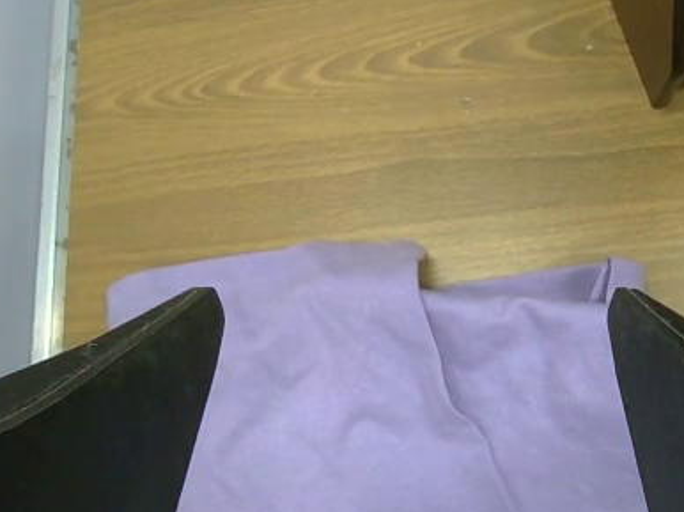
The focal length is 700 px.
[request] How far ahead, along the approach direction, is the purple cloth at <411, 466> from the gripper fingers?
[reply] around 0.033 m
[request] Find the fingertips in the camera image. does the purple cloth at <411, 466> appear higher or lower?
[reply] lower
